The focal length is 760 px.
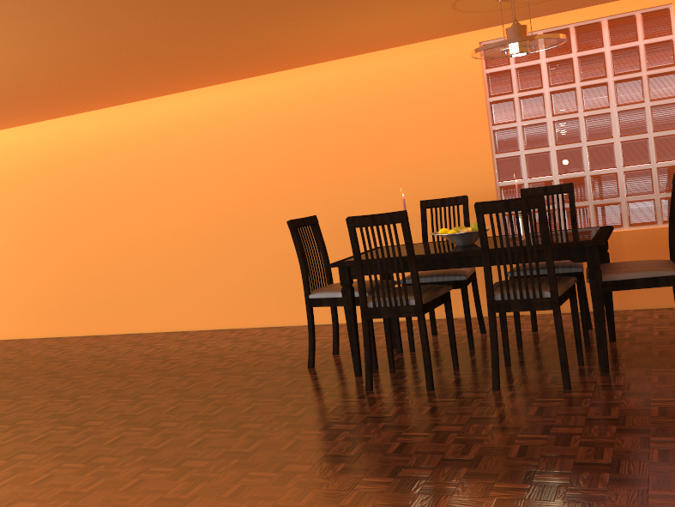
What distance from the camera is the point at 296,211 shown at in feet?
17.5

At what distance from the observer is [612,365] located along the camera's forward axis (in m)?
3.42

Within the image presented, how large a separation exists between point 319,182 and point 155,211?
1395 millimetres

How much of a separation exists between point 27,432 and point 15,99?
2.08 meters

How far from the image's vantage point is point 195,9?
9.83 feet

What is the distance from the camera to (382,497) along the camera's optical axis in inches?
90.2

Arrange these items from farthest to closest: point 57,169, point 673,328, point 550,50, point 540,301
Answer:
point 57,169 → point 550,50 → point 673,328 → point 540,301

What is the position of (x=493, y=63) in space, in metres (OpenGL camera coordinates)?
(0.96, 1.18, -4.71)

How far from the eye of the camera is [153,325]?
19.4 feet

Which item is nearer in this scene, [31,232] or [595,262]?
[595,262]

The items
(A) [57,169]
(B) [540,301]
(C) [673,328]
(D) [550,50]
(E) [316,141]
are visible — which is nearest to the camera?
(B) [540,301]

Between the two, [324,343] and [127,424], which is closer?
[127,424]

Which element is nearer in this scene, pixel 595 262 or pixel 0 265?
pixel 595 262

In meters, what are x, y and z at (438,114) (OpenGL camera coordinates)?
(0.64, 0.89, -4.87)

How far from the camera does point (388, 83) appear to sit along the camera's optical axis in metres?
4.96

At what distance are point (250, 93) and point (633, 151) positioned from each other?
8.35 feet

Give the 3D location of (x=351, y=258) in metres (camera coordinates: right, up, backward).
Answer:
(0.07, -0.03, -3.82)

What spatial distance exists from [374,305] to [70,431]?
58.4 inches

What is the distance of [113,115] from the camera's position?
5.83 metres

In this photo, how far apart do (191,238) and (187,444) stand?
2.86 meters

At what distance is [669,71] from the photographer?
14.3 ft

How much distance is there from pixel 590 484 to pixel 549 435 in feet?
1.42

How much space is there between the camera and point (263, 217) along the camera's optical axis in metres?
5.44
